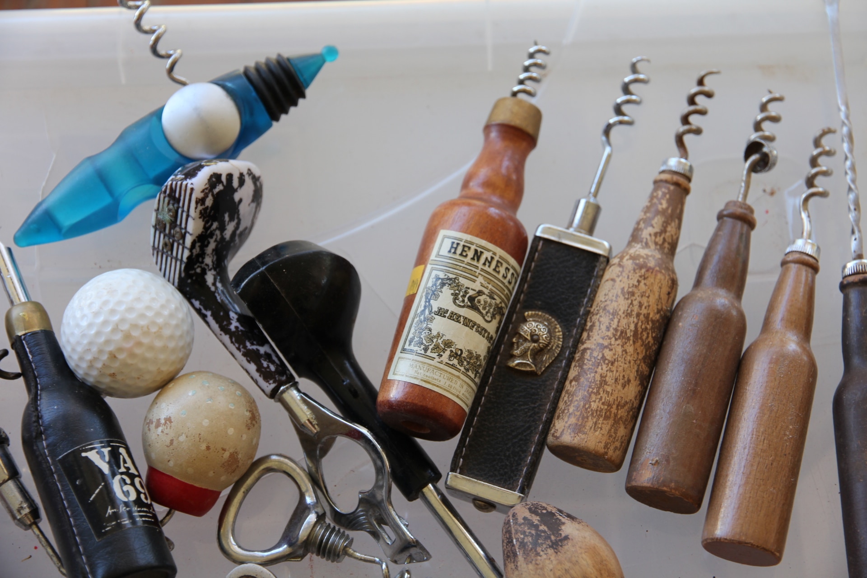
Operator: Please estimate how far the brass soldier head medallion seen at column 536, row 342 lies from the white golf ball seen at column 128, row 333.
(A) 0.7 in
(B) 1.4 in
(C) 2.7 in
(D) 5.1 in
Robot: D
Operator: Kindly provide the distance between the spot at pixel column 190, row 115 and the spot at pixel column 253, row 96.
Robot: 1.0 in
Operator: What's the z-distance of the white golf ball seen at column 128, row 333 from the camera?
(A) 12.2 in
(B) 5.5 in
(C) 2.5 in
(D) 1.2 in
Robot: A
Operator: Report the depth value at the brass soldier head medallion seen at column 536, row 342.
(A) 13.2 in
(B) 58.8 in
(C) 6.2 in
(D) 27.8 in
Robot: A
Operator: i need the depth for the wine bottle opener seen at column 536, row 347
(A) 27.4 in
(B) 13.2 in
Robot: B
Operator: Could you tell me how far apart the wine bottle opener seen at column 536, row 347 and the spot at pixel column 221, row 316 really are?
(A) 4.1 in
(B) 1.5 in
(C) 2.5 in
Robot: A
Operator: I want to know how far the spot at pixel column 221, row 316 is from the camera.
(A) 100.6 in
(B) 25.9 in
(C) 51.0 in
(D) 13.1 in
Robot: D
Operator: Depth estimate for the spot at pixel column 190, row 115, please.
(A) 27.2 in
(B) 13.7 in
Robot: B
